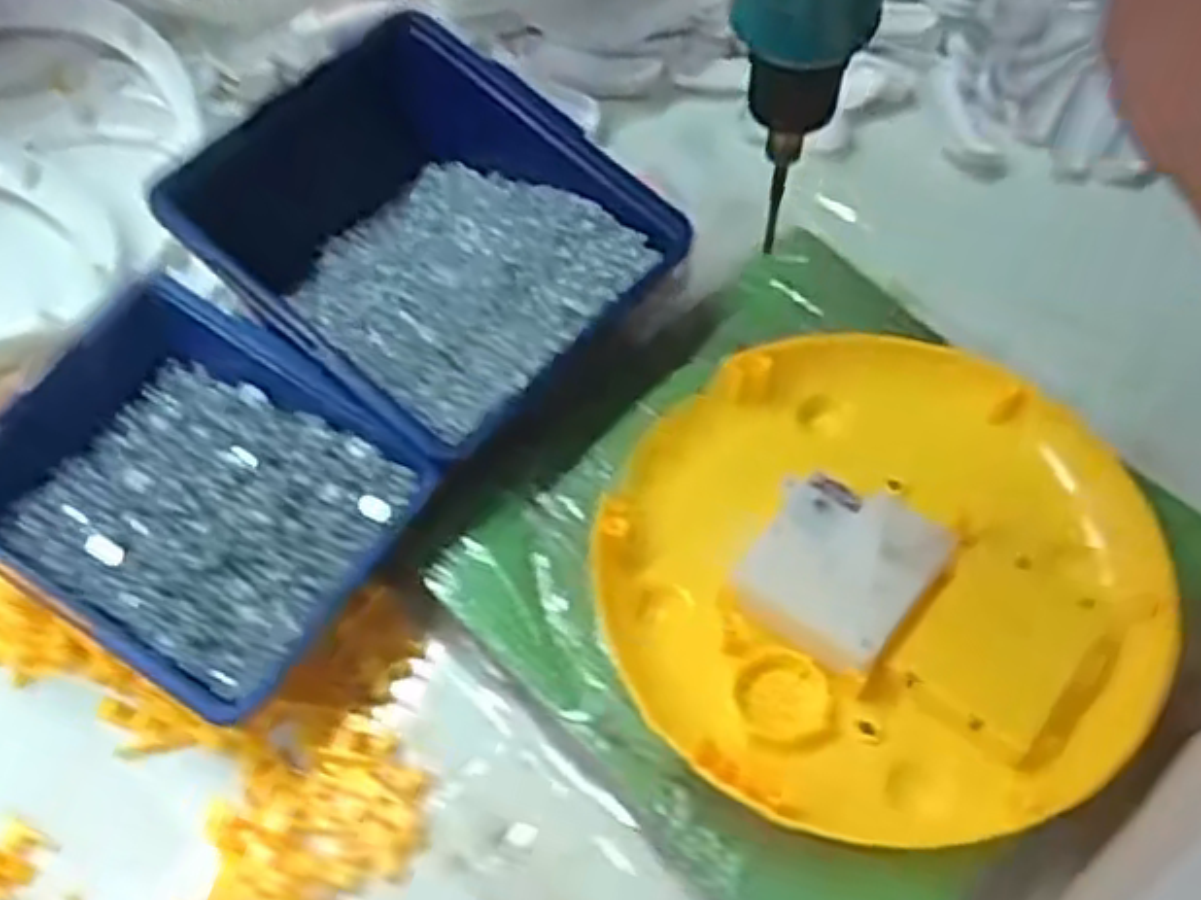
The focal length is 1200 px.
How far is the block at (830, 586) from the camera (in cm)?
40.6
